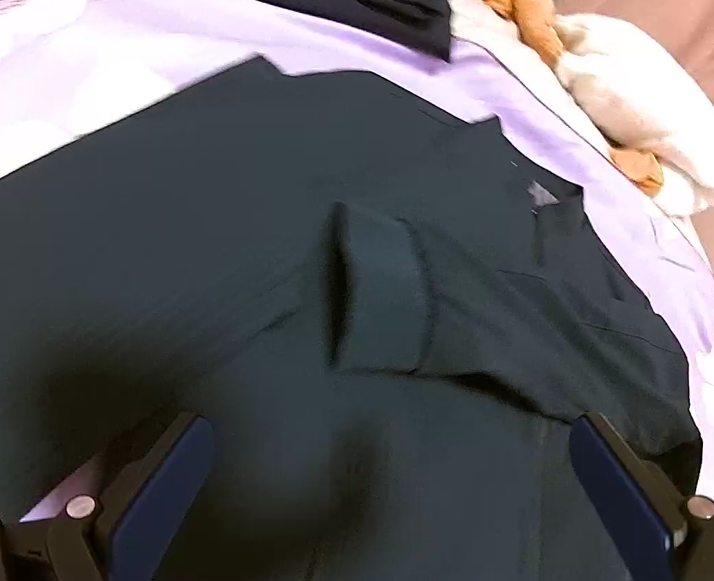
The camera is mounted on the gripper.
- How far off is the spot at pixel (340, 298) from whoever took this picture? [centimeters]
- approximately 24.3 cm
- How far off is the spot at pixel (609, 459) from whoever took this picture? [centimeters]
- approximately 7.9 cm
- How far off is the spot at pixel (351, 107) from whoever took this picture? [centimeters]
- approximately 33.2 cm
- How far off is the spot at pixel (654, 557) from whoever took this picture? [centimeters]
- approximately 5.5 cm
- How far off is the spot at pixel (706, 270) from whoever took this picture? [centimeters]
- approximately 64.8 cm
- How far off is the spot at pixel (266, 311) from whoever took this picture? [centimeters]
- approximately 20.2 cm
